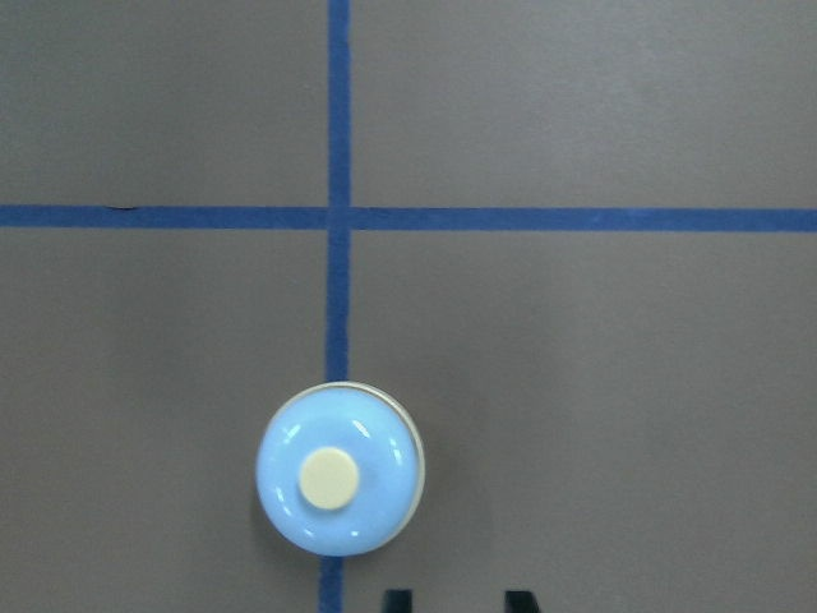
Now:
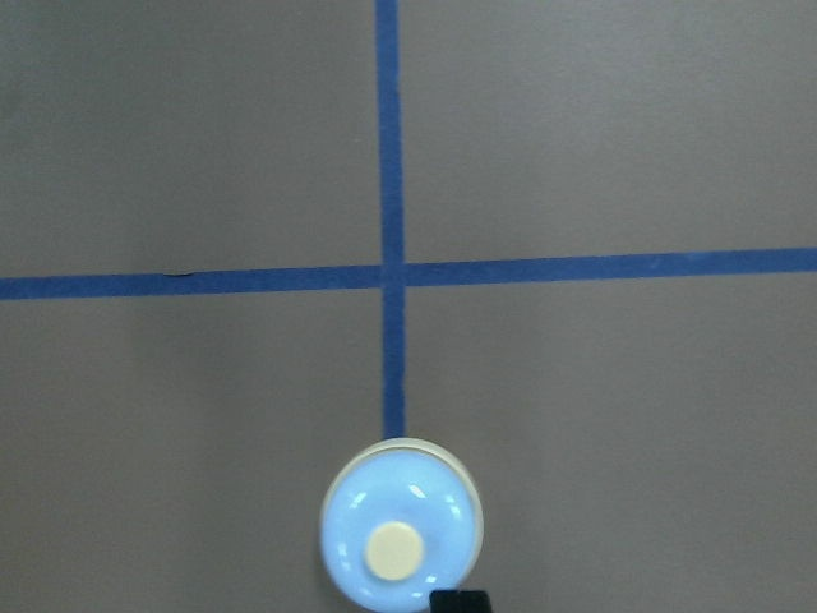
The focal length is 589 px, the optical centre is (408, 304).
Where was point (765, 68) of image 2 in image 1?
[802, 27]
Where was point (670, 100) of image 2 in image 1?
[707, 52]
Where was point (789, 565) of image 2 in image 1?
out of view
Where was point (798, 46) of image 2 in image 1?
out of view
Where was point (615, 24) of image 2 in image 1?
out of view
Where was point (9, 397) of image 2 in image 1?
out of view
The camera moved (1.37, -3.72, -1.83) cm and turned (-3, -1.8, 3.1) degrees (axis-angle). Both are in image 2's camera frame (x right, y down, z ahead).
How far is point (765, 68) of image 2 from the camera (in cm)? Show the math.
Match in image 1: (802, 27)
Lens distortion: small
Corrected for the turn = (802, 27) rotated by (3, 1.8, -3.1) degrees = (824, -41)
Disparity in y = -41 - 68 = -109 px
Pixels from centre = -41 - 304 = -345 px
Depth = (focal length * move down - pixels from centre * move ahead) / disparity = (589 * (-3.72) - (-345) * (-1.83)) / (-109) = (-2191.08 - 631.35) / (-109) = -2822.43 / (-109) = 25.9 cm
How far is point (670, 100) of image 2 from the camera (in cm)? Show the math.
Match in image 1: (707, 52)
Lens distortion: small
Corrected for the turn = (707, 52) rotated by (3, 1.8, -3.1) degrees = (723, -7)
Disparity in y = -7 - 100 = -107 px
Pixels from centre = -7 - 304 = -311 px
Depth = (focal length * move down - pixels from centre * move ahead) / disparity = (589 * (-3.72) - (-311) * (-1.83)) / (-107) = (-2191.08 - 569.13) / (-107) = -2760.21 / (-107) = 25.8 cm
